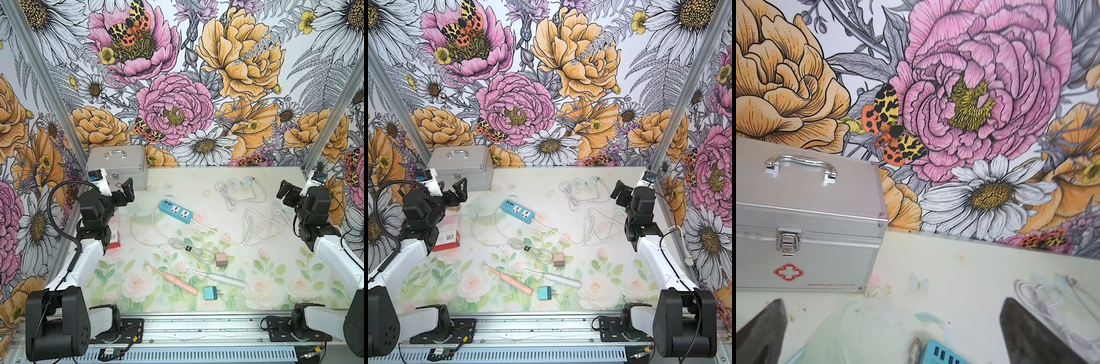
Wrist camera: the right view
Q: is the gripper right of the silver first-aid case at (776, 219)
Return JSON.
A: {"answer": true}
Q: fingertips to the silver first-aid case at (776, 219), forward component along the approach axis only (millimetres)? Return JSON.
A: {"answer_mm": 152}
